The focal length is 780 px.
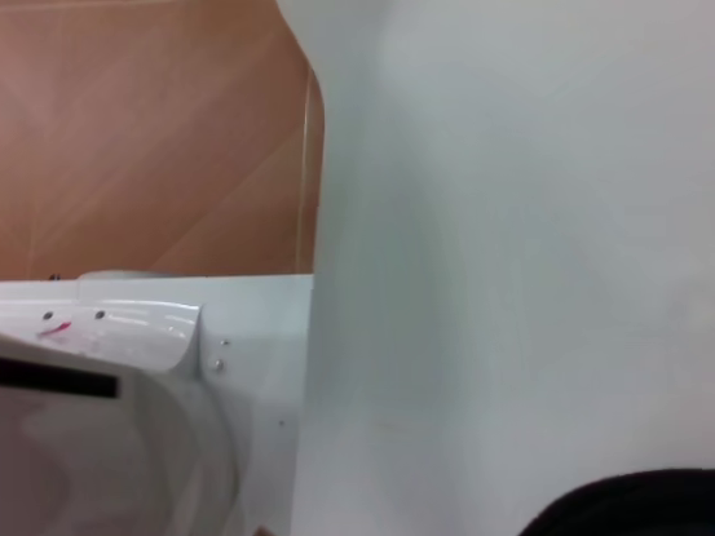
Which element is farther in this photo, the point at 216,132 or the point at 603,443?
the point at 216,132

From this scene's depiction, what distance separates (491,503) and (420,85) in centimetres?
13.8

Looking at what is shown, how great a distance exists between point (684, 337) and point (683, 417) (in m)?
0.024

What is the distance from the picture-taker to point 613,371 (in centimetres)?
23.5

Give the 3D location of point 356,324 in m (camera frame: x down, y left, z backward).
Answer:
(0.018, 0.000, -0.250)

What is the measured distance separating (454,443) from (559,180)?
9.0 centimetres

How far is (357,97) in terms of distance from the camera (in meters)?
0.269

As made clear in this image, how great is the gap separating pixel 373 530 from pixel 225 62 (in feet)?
2.217

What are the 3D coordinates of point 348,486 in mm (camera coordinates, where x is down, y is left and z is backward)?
(68, 3, -243)

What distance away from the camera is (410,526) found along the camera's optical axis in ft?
0.781

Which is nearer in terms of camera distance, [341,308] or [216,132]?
[341,308]

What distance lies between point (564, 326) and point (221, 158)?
2.025 ft

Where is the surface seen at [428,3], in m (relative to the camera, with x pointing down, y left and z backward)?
(-0.093, -0.025, -0.276)

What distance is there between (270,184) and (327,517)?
1.892 ft

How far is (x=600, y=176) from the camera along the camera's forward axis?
24.7 cm

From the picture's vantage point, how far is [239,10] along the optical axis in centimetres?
84.0

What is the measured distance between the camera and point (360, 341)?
249 mm

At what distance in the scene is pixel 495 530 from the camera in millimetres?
234

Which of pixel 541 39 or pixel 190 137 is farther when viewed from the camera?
pixel 190 137

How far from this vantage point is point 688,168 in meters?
0.243

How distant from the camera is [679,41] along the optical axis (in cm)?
25.5
